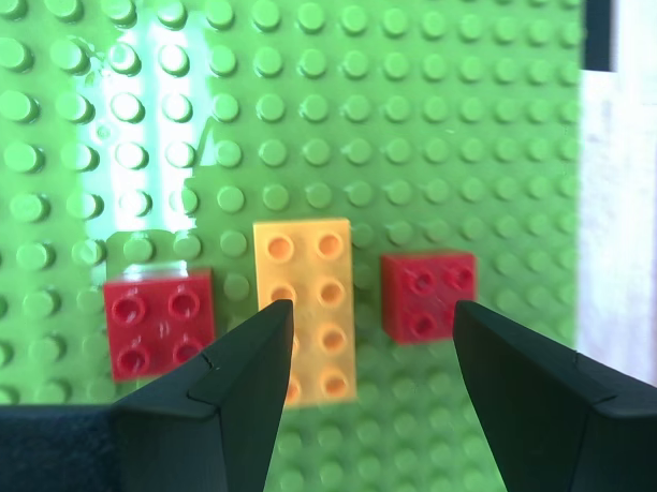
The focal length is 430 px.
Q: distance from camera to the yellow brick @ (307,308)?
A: About 14.7cm.
